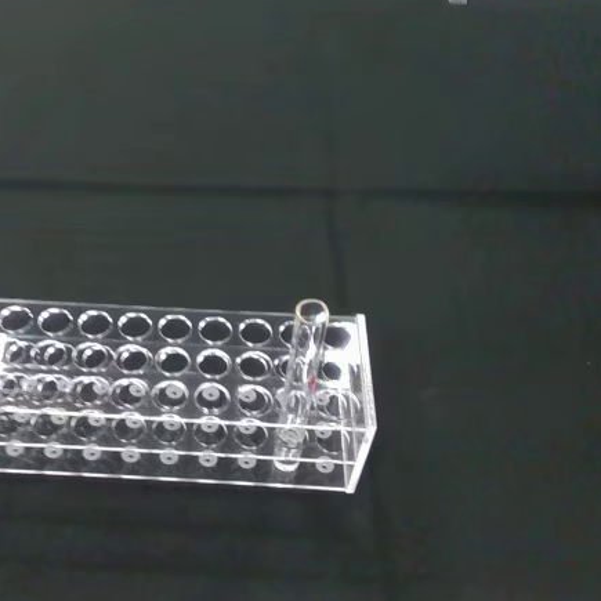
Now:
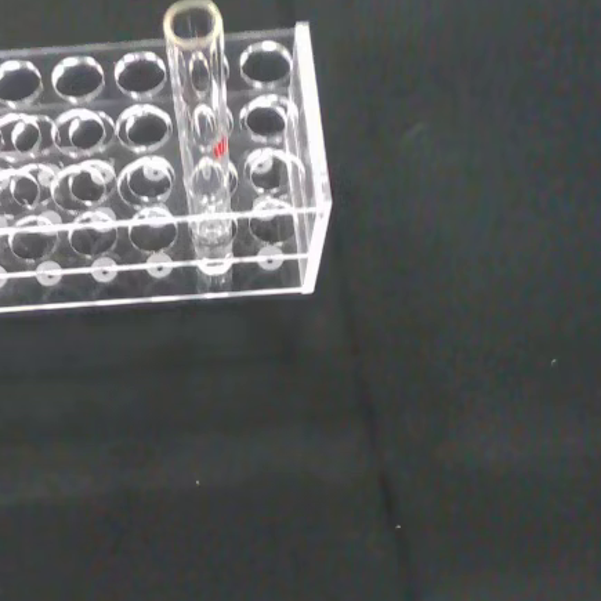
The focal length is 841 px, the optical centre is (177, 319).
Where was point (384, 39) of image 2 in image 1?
[408, 328]
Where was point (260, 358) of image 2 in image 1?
[313, 534]
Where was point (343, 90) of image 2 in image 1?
[378, 358]
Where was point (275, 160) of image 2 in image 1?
[332, 398]
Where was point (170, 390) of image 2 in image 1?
[248, 549]
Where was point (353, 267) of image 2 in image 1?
[381, 479]
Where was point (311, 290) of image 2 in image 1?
[352, 491]
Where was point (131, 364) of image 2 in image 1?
[221, 527]
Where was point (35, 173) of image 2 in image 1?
[164, 386]
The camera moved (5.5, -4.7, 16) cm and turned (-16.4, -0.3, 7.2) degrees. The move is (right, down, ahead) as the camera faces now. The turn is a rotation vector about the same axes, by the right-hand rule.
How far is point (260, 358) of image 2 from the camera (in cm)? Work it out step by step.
In image 1: (313, 534)
Lens distortion: small
With the camera's turn undone = (313, 534) rotated by (16.4, 0.3, -7.2) degrees = (324, 271)
Shift in y = 271 - 358 = -87 px
Pixels from centre = 271 - 319 = -48 px
Depth = (focal length * move down - pixels from centre * move ahead) / shift = (841 * (-4.7) - (-48) * 16) / (-87) = (-3952.7 - (-768)) / (-87) = -3184.7 / (-87) = 36.6 cm
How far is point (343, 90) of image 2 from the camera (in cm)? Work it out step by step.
In image 1: (378, 358)
Lens distortion: small
With the camera's turn undone = (378, 358) rotated by (16.4, 0.3, -7.2) degrees = (377, 87)
Shift in x = 377 - 343 = 34 px
Pixels from centre = 377 - 177 = 200 px
Depth = (focal length * move right - pixels from centre * move ahead) / shift = (841 * 5.5 - 200 * 16) / 34 = (4625.5 - 3200) / 34 = 1425.5 / 34 = 41.9 cm
